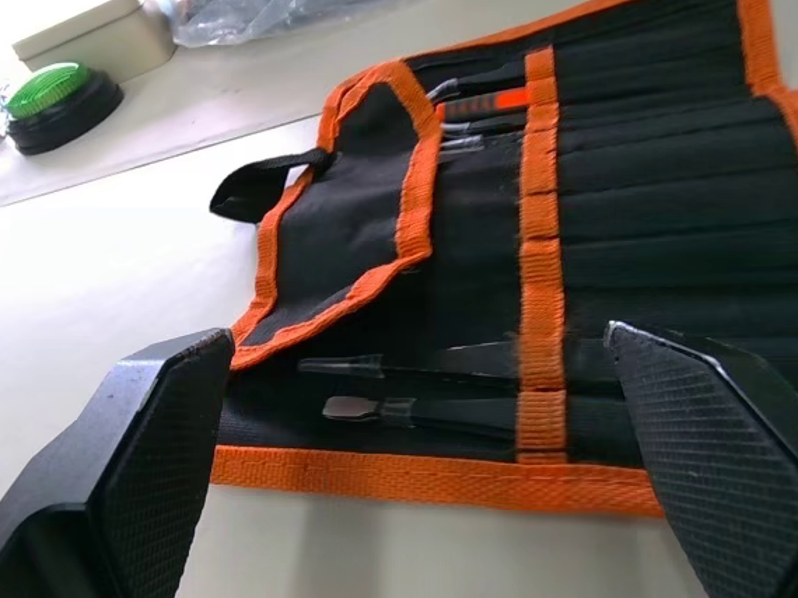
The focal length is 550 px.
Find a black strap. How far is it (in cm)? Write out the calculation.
Pixel: (251, 189)
Edges: (221, 215), (306, 151)
Span in pixels = sqrt((306 - 221)^2 + (215 - 151)^2) = 106 px
Actual span: about 4.1 cm
Distance from the camera = focal length * actual span / span in pixels = 550 * 4.1 / 106 = 21.3 cm
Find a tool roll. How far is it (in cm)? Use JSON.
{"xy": [454, 252], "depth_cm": 15.1}
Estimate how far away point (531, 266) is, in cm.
13.9
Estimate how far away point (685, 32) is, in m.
0.183
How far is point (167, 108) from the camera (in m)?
0.353
